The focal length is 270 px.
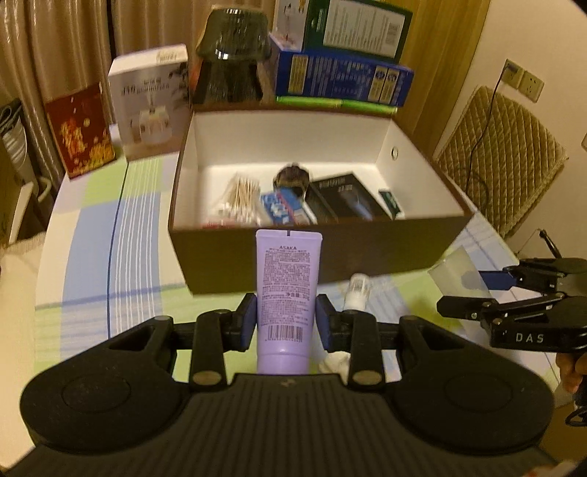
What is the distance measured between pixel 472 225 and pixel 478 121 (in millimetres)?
584

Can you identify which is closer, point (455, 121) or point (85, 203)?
point (85, 203)

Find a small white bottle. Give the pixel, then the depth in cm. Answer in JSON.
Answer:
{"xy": [358, 294], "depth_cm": 30.0}

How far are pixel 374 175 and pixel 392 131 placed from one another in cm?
9.1

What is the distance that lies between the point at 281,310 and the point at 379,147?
1.400 feet

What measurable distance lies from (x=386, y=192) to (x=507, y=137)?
64.6 cm

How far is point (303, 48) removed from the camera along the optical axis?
391 millimetres

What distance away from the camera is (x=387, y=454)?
0.04 meters

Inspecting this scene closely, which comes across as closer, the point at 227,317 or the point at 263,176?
the point at 227,317

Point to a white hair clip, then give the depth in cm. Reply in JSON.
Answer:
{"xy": [336, 363], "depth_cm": 24.2}

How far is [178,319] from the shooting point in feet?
0.91

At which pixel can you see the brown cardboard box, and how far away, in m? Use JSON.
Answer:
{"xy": [367, 250], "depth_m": 0.284}

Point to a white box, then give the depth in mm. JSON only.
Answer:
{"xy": [150, 99], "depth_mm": 362}

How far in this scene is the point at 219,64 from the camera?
0.37 metres

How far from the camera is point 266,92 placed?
18.22 inches

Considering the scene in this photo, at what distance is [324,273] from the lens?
30.9 cm

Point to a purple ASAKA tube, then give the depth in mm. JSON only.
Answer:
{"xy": [288, 290], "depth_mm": 144}

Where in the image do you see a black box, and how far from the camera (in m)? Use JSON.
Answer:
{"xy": [345, 198], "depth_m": 0.369}

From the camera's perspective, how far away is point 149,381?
0.177 ft

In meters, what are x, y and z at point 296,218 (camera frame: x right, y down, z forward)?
(0.010, -0.022, 0.353)

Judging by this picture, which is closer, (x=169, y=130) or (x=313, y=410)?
(x=313, y=410)

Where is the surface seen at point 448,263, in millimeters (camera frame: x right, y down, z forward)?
(136, 24, 205)

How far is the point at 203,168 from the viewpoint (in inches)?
17.31
